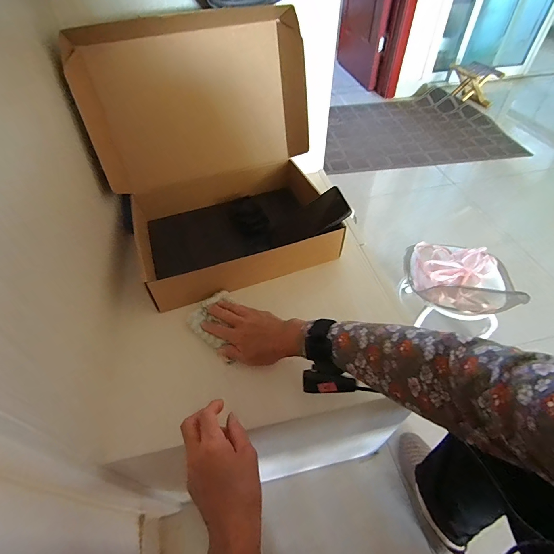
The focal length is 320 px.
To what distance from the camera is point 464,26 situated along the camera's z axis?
2.138 m

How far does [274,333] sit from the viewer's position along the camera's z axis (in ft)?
1.521

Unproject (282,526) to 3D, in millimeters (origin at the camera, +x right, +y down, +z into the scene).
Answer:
(12, 556, 735)

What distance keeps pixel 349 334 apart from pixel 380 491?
586 mm

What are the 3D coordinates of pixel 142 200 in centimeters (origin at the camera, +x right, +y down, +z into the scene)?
(-28.0, -15.9, 66.2)

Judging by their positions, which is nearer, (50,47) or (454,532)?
(50,47)

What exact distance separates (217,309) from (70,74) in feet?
1.473

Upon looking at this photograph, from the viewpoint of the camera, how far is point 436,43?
6.848ft

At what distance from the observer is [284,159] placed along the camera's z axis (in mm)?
738

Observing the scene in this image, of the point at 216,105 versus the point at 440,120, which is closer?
the point at 216,105

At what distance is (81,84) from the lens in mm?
526

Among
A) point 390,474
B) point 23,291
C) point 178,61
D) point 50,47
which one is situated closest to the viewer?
point 23,291

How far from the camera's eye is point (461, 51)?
2222 millimetres

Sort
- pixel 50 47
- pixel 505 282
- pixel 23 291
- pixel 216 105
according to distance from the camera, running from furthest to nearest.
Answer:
pixel 505 282 > pixel 216 105 > pixel 50 47 > pixel 23 291

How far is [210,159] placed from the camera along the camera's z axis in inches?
27.93

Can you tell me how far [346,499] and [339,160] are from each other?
1.456 metres

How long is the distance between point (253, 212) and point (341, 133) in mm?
1400

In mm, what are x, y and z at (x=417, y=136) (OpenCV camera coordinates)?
(814, -818, 1874)

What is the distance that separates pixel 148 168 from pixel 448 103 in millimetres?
2181

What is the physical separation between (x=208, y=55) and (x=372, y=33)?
224.5 cm

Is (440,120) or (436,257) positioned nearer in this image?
(436,257)

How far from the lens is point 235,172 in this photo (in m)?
0.739

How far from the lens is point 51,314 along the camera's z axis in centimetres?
36.9
